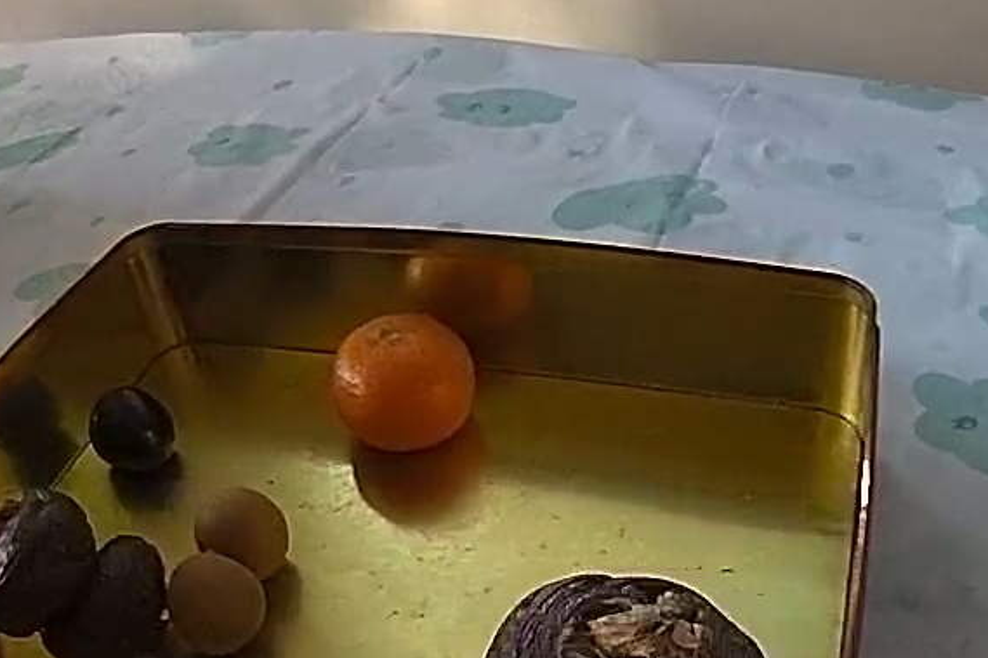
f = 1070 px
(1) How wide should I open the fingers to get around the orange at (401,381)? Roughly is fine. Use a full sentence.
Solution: The real-world width of the orange at (401,381) is close to 4 centimeters.
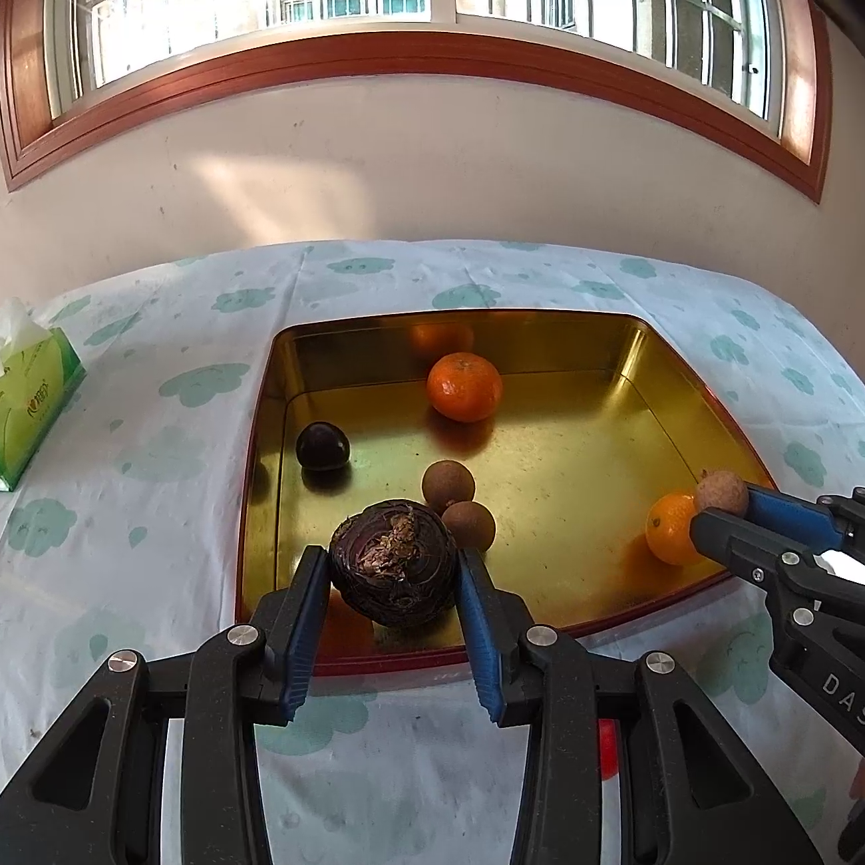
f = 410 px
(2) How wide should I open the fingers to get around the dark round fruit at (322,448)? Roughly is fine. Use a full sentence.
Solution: The real-world width of the dark round fruit at (322,448) is close to 3 centimeters.
